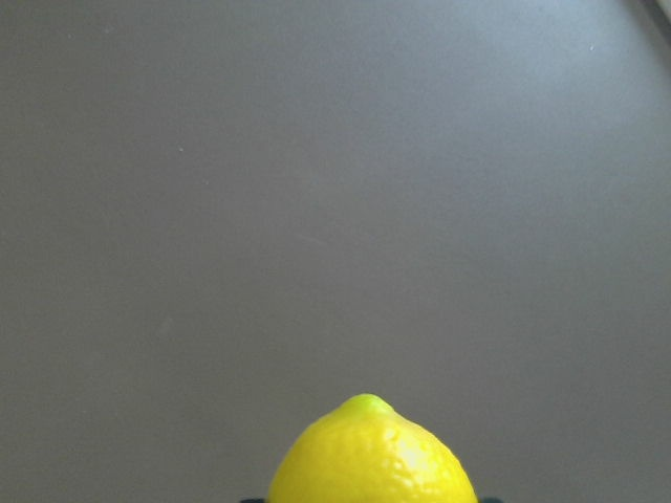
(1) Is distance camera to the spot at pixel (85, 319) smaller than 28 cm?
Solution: yes
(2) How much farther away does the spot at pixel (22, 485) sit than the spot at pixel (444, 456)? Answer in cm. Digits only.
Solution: 6.8
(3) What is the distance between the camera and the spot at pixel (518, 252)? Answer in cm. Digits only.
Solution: 27.1
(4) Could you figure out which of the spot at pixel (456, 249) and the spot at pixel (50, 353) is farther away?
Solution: spot at pixel (456, 249)
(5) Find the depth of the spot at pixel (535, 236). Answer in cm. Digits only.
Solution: 27.7
